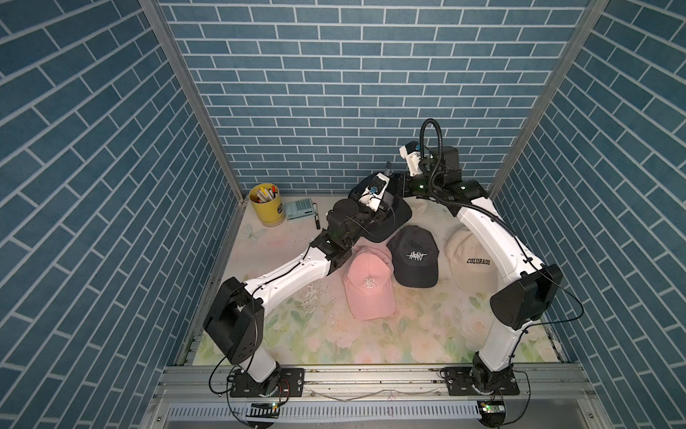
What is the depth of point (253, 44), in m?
0.791
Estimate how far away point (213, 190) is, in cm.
105.1
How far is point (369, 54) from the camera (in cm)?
80.8
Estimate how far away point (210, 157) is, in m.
1.027
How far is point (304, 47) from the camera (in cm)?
79.4
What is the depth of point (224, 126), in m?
0.998
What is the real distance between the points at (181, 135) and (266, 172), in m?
0.364
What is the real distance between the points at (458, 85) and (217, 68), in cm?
79.3
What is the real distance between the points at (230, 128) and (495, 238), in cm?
97.1
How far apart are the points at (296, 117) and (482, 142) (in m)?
0.741
